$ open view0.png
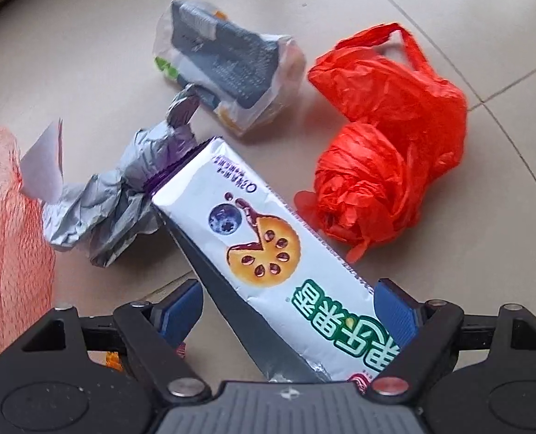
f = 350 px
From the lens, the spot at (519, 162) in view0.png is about 0.230 m away.
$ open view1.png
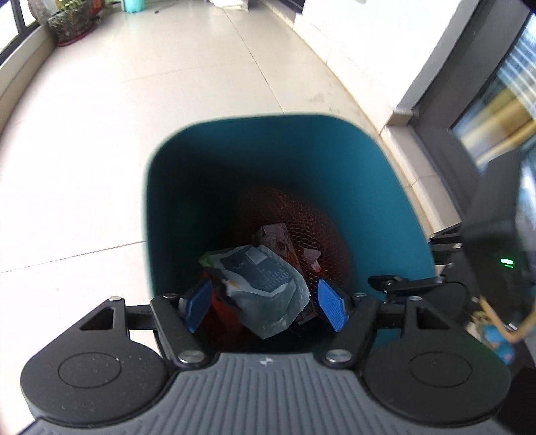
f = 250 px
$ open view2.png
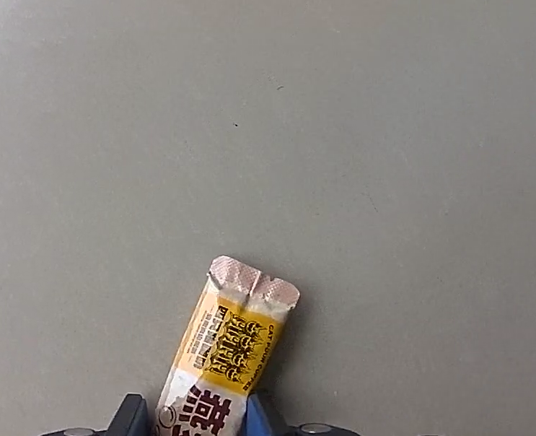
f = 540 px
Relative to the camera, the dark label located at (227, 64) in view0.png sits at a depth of 0.222 m.
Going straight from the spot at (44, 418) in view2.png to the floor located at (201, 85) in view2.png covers 0.107 m.
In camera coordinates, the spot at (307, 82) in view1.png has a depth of 0.724 m.
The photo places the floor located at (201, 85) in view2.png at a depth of 0.161 m.
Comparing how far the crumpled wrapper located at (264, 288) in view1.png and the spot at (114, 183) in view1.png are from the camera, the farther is the spot at (114, 183) in view1.png.
